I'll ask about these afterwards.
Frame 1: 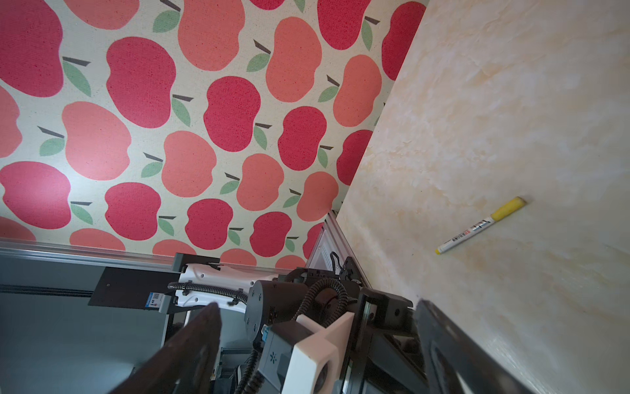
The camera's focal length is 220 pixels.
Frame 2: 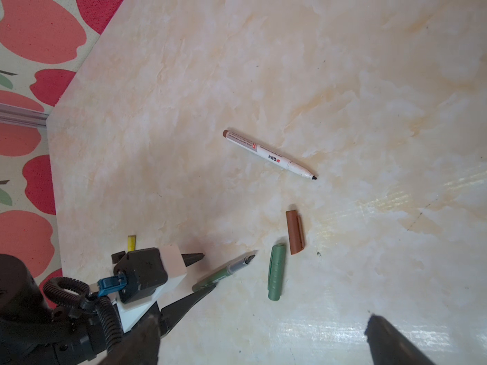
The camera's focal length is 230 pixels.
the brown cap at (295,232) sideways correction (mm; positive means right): 35
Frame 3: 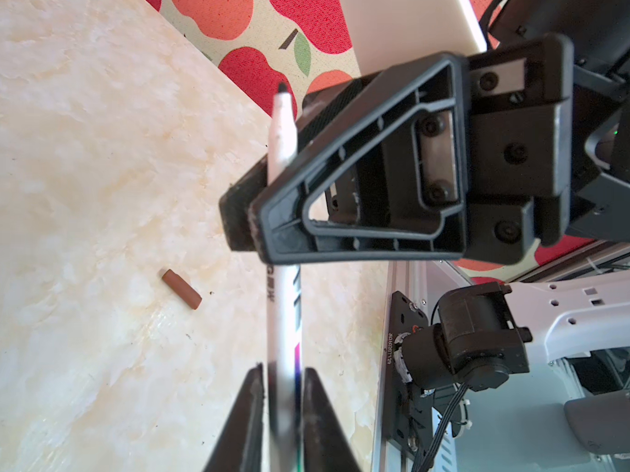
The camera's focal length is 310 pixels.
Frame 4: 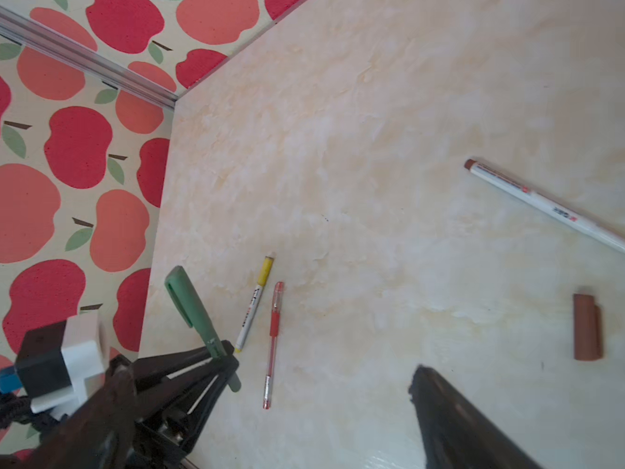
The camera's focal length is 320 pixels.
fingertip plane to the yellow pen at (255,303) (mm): 292
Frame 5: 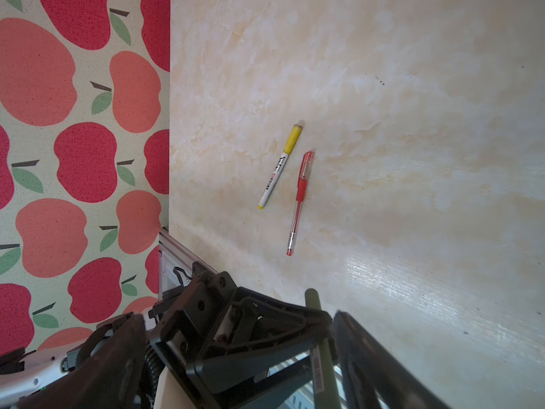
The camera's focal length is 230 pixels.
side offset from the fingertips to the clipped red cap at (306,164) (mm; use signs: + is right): 98
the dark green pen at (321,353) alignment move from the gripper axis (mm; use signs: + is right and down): 45, 38
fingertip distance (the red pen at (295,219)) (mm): 267
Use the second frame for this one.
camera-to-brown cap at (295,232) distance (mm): 236
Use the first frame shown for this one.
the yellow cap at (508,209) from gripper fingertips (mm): 319
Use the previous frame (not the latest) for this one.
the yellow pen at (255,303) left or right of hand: left
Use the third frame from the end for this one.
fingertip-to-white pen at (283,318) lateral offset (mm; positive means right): 1
